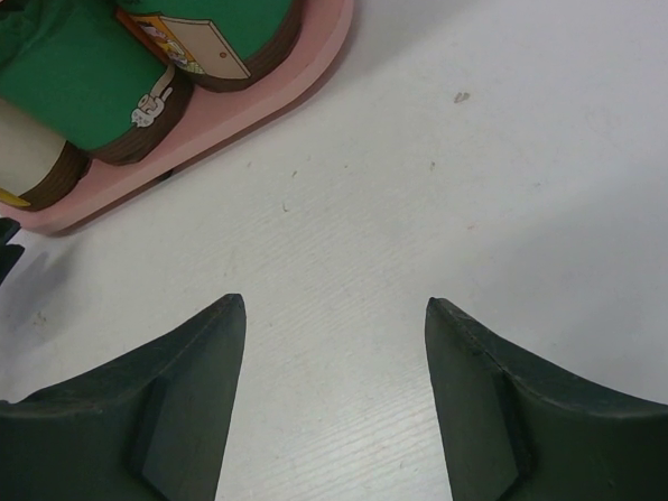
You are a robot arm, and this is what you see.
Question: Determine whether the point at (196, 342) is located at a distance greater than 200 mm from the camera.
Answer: no

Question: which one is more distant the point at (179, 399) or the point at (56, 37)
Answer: point at (56, 37)

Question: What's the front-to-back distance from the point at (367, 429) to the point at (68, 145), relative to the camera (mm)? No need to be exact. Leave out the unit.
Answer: 144

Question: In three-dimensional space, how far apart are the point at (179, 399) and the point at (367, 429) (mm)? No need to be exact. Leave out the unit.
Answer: 208

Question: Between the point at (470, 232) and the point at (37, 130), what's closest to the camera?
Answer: point at (470, 232)

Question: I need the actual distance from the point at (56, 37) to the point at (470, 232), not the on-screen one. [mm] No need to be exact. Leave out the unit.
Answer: 290

